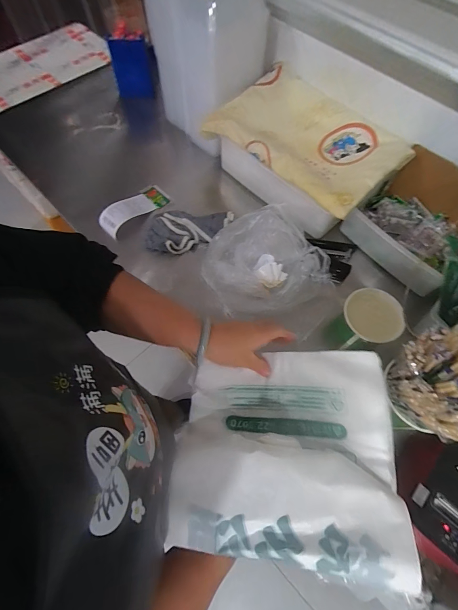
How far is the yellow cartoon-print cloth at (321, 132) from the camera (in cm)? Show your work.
Opposite edges: (238, 95), (378, 185)
Actual span ≈ 35.7 cm
Span in the image = √((378 - 238)² + (185 - 95)²) = 166 px
Focal length ≈ 310 px
Depth = focal length × actual span / span in the image = 310 × 35.7 / 166 = 66.7 cm
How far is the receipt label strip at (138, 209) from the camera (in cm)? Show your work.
Opposite edges: (103, 229), (161, 190)
Actual span ≈ 16.4 cm
Span in the image = √((161 - 103)² + (229 - 190)²) = 70 px
Depth = focal length × actual span / span in the image = 310 × 16.4 / 70 = 72.6 cm
